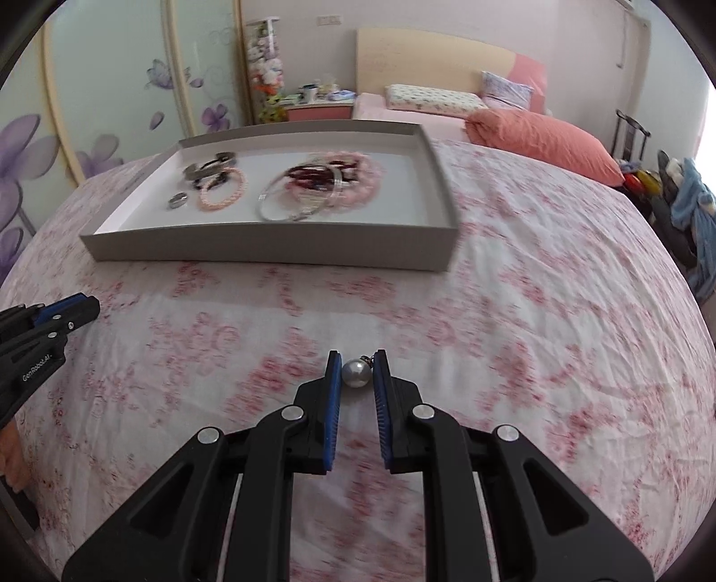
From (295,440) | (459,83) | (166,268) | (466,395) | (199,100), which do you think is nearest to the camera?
(295,440)

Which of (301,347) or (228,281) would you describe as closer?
(301,347)

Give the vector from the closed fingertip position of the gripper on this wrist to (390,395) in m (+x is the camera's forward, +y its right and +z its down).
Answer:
(-0.047, 0.009, -0.004)

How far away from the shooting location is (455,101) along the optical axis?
1.330 metres

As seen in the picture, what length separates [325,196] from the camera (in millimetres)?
204

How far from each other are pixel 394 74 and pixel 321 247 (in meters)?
2.049

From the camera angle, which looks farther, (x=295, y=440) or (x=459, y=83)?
(x=459, y=83)

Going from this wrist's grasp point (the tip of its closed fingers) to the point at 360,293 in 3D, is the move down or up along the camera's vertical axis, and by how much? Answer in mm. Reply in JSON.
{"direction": "up", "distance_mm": 35}

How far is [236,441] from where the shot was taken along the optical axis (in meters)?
0.065

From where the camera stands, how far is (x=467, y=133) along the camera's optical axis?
1172 mm

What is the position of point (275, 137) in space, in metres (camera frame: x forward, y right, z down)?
(0.287, -0.099, -0.185)

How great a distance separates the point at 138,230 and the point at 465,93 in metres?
2.089

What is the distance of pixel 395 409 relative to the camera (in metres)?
0.076

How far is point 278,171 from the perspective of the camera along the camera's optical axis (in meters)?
0.252

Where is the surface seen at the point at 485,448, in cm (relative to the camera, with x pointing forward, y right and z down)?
(6.1, 3.5, 4.3)

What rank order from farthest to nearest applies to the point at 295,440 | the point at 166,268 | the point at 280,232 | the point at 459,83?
the point at 459,83, the point at 166,268, the point at 280,232, the point at 295,440

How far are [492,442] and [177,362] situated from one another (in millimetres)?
150

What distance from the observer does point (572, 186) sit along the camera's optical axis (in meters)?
0.277

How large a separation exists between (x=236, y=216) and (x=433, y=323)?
172 mm

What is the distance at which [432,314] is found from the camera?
0.484ft

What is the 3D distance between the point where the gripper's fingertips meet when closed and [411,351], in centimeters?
2.7

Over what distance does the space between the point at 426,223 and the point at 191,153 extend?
324mm

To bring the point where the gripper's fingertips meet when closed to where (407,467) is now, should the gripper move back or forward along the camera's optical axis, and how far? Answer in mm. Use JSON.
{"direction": "back", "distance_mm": 68}

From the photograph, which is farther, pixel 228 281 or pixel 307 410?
pixel 228 281

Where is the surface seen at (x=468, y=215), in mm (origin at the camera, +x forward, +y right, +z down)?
(207, 90, -62)

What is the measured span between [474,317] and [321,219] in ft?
0.418

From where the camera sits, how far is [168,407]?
0.109 meters
